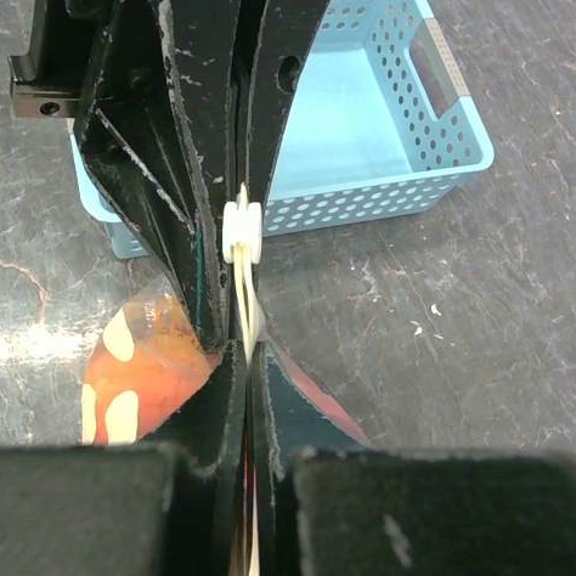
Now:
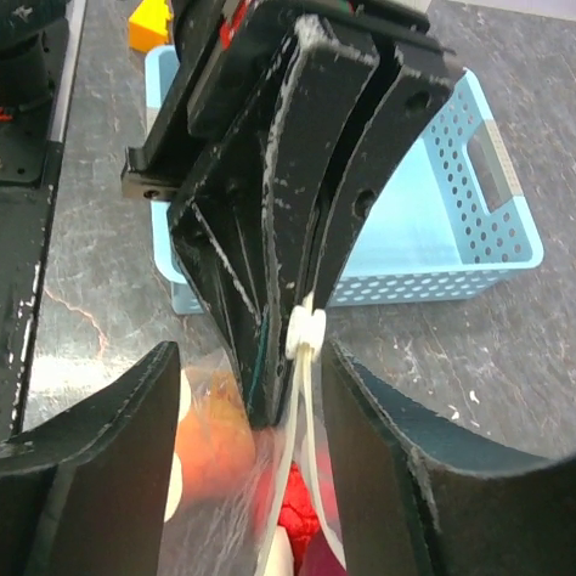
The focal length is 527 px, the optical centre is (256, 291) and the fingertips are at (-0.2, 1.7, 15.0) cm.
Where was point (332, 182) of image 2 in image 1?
[246, 49]
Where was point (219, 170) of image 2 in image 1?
[115, 58]
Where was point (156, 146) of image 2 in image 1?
[40, 45]
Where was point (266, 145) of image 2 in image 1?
[158, 6]
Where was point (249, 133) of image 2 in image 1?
[140, 3]
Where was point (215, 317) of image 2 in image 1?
[147, 239]
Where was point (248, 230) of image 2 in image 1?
[164, 130]
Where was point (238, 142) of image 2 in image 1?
[130, 19]
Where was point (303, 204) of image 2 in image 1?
[215, 79]
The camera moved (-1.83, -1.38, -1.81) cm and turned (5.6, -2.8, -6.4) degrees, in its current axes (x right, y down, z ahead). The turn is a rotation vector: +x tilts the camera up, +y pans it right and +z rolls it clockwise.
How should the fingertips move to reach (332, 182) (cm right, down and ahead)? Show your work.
Same point in image 1: (246, 49)
Lens distortion: small
With the camera's turn undone = (246, 49) rotated by (-5.6, 2.8, 6.4) degrees = (295, 110)
Shift in y = 110 - 182 = -72 px
Pixels from centre = 110 - 291 = -181 px
Depth = (focal length * move down - pixels from centre * move ahead) / shift = (527 * (-1.38) - (-181) * (-1.81)) / (-72) = (-727.26 - 327.61) / (-72) = -1054.87 / (-72) = 14.7 cm
Right of the camera = (x - centre x) * depth / focal length = (332 - 256) * 14.7 / 527 = 2.1 cm
Down from the camera = (y - centre y) * depth / focal length = (182 - 291) * 14.7 / 527 = -3.0 cm
Offset = (right, down, depth) - fingertips = (2.1, -3.0, 14.7) - (-0.2, 1.7, 15.0) = (2.3, -4.7, -0.3) cm
Between the fingers? no
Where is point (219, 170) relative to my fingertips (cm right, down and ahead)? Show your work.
Same point in image 1: (115, 58)
Lens distortion: small
With the camera's turn undone = (115, 58) rotated by (-5.6, 2.8, 6.4) degrees = (170, 107)
Shift in y = 107 - 170 = -63 px
Pixels from centre = 107 - 291 = -184 px
Depth = (focal length * move down - pixels from centre * move ahead) / shift = (527 * (-1.38) - (-184) * (-1.81)) / (-63) = (-727.26 - 333.04) / (-63) = -1060.3 / (-63) = 16.8 cm
Right of the camera = (x - centre x) * depth / focal length = (219 - 256) * 16.8 / 527 = -1.2 cm
Down from the camera = (y - centre y) * depth / focal length = (170 - 291) * 16.8 / 527 = -3.9 cm
Offset = (right, down, depth) - fingertips = (-1.2, -3.9, 16.8) - (-0.2, 1.7, 15.0) = (-1.0, -5.6, 1.8) cm
Between the fingers? no
